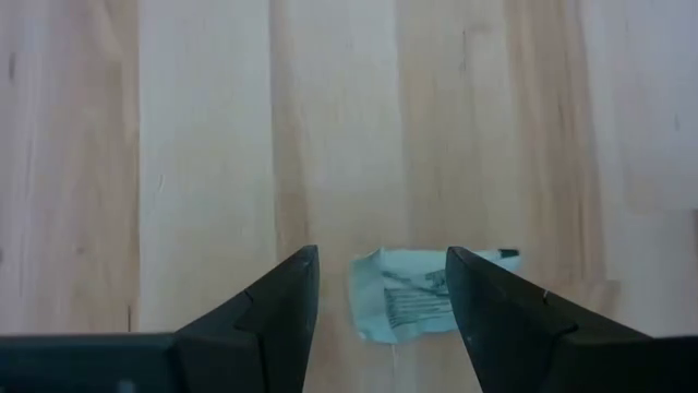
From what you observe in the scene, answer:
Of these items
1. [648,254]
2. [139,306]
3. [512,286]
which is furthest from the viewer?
[648,254]

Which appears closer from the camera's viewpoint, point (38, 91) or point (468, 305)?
point (468, 305)

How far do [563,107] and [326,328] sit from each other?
0.122m

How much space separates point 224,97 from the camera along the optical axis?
12.0 centimetres

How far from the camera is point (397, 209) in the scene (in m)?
0.125

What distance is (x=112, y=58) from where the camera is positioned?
0.382 feet

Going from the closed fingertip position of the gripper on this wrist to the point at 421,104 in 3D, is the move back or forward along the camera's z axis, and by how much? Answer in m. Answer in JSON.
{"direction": "forward", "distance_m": 0.020}

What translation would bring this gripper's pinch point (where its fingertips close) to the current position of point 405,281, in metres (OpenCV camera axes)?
(0.008, 0.009, 0.013)

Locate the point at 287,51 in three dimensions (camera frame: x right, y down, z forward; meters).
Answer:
(-0.023, -0.052, 0.124)

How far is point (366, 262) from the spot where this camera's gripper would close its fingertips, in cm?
1.3

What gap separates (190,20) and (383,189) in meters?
0.089

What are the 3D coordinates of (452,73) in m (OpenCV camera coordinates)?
(0.038, -0.047, 0.132)

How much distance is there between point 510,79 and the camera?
0.135 meters

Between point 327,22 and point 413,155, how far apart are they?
5.7cm

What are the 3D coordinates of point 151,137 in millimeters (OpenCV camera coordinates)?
(-67, -21, 116)

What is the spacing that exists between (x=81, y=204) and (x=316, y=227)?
75 millimetres

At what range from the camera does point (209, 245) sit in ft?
0.380

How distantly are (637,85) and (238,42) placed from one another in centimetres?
15.8

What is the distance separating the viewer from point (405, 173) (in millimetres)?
127

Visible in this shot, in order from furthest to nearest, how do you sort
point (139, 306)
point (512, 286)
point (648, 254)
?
point (648, 254) → point (139, 306) → point (512, 286)

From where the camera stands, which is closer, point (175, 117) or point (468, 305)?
point (468, 305)

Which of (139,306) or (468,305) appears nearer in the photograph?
(468,305)

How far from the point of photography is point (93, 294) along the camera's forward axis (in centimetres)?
11.0

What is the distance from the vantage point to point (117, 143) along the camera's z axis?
11.5 centimetres

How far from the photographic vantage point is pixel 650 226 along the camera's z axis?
138 mm

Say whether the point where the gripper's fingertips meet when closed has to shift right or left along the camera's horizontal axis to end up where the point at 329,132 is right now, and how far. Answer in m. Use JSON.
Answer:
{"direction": "left", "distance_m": 0.018}
